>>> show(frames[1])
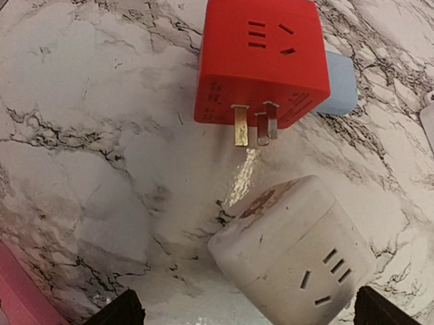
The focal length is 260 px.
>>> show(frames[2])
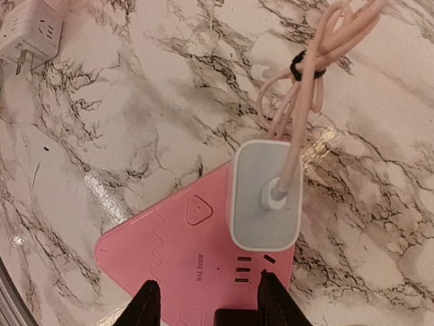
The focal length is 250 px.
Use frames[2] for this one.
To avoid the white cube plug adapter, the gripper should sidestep right.
